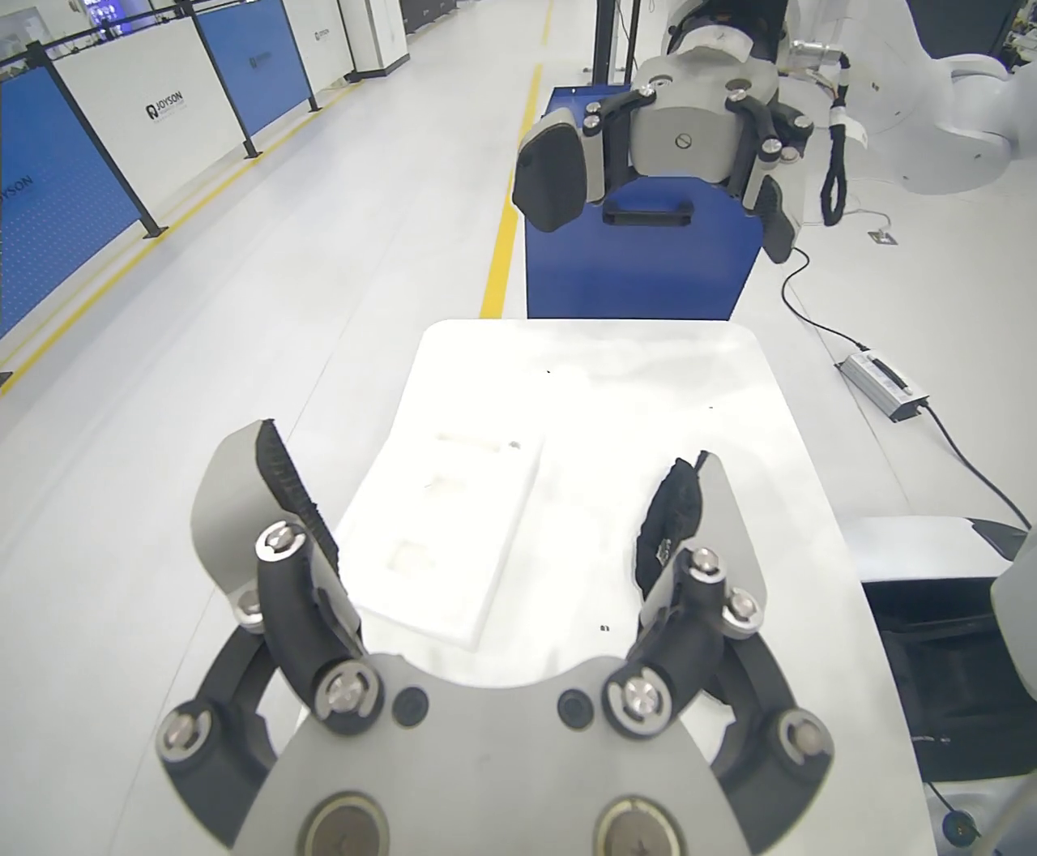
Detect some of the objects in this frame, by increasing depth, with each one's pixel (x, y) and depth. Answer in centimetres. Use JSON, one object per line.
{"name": "white foam tray", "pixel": [424, 540], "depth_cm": 45.2}
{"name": "blue barrier panel", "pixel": [590, 267], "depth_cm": 71.6}
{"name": "silver power adapter", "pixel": [897, 396], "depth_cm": 121.1}
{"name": "white barrier panel", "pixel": [154, 96], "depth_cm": 244.1}
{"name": "blue barrier panel", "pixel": [253, 49], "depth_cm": 323.3}
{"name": "white barrier panel", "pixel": [317, 26], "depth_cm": 401.0}

